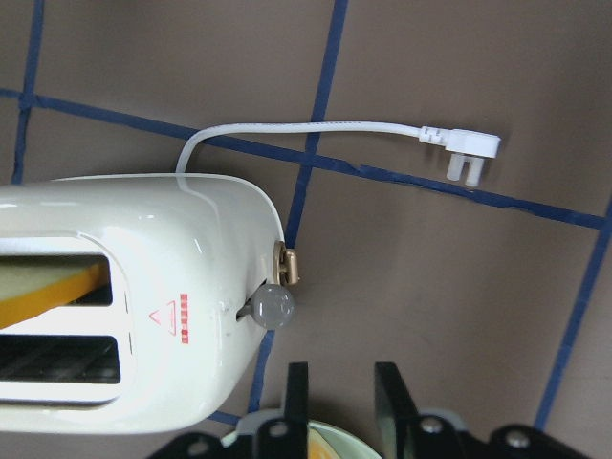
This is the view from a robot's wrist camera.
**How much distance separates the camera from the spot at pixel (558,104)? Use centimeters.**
32.8 centimeters.

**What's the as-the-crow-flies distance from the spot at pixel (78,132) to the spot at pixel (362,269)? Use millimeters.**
262 millimeters.

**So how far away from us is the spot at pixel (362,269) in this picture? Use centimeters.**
36.1 centimeters.

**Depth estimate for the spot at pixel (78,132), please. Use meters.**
0.368 meters.

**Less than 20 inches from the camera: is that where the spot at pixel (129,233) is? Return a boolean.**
True

